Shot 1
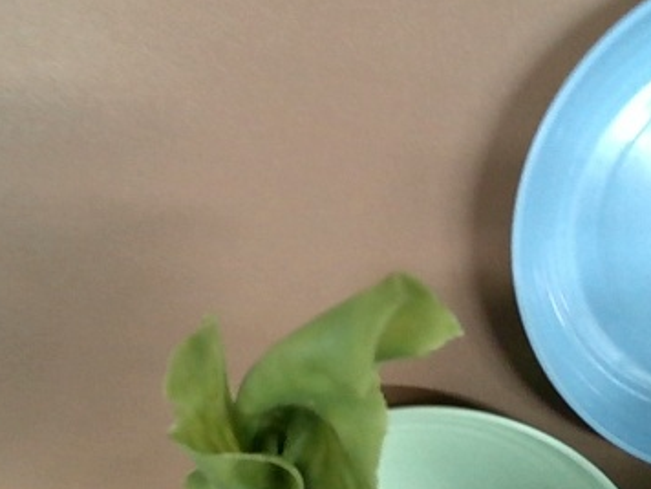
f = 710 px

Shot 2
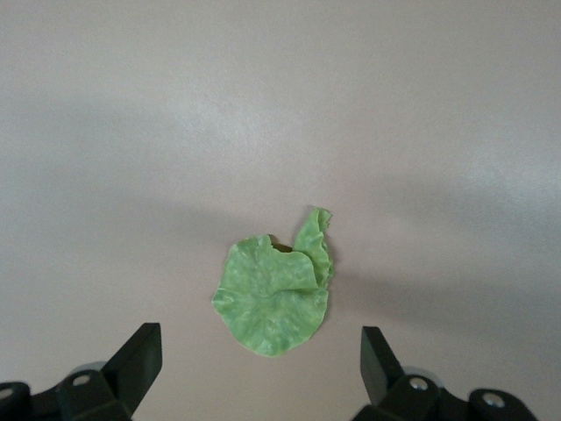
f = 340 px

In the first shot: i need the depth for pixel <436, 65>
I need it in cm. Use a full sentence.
Pixel <436, 65> appears at a camera distance of 27.1 cm.
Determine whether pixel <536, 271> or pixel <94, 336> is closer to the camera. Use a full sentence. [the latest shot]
The nearer to the camera, of pixel <536, 271> and pixel <94, 336>, is pixel <536, 271>.
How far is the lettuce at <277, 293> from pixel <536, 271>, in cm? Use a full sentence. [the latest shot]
A string stretched from the lettuce at <277, 293> to pixel <536, 271> would measure 21.6 cm.
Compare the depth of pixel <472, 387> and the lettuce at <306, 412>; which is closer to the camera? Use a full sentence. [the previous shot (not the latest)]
Checking pixel <472, 387> against the lettuce at <306, 412>, the one with less depth is the lettuce at <306, 412>.
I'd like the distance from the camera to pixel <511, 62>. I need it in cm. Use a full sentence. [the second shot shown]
The depth of pixel <511, 62> is 25.4 cm.
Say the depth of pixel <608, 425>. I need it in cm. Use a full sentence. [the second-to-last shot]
The depth at pixel <608, 425> is 26.9 cm.
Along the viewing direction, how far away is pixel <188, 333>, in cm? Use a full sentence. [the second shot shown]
Pixel <188, 333> sits 34.1 cm from the camera.
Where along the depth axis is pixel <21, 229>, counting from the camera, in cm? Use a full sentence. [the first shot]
From the lens, pixel <21, 229> is about 28.7 cm away.
